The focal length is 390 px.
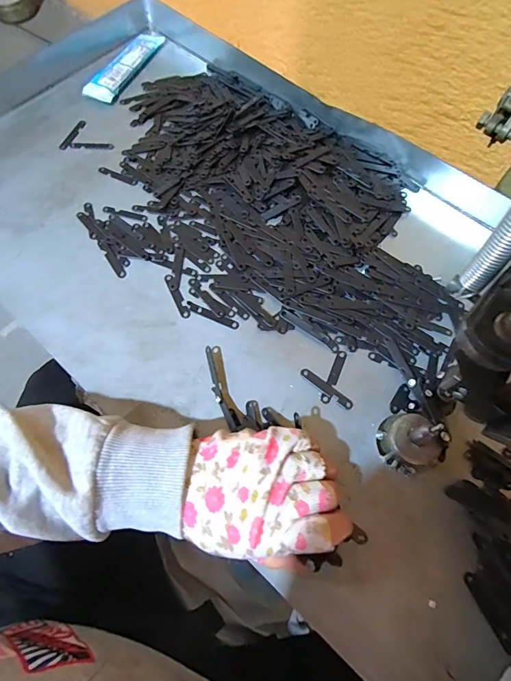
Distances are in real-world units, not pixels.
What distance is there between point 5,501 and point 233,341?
0.20 meters

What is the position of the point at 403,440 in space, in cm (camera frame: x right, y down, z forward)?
(11.7, 7.9, 30.4)

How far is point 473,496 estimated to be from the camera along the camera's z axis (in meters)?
0.30

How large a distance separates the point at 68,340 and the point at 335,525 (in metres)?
0.27

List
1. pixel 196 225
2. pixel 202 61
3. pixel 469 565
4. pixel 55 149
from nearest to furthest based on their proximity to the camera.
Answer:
pixel 469 565 → pixel 196 225 → pixel 55 149 → pixel 202 61

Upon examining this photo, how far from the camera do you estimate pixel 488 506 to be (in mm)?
297

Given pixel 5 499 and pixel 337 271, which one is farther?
pixel 337 271

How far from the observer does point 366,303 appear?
0.37m

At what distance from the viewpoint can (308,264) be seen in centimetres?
37.4

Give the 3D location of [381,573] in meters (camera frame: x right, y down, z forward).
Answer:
(0.092, 0.170, 0.282)

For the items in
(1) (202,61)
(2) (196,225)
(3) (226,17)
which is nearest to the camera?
(2) (196,225)

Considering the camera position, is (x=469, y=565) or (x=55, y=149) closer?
(x=469, y=565)

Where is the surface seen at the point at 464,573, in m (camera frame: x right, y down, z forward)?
(0.152, 0.170, 0.281)

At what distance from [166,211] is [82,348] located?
0.557 ft

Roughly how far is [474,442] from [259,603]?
0.39 meters

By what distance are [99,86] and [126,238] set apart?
0.24 metres

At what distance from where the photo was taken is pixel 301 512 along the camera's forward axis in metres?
0.24

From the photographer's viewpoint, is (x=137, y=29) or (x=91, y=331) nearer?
(x=91, y=331)

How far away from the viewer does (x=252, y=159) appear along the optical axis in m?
0.43

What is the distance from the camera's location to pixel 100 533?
9.91 inches

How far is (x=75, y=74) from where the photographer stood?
50.3cm

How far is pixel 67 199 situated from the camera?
1.409 feet

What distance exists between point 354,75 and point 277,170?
1.07 m
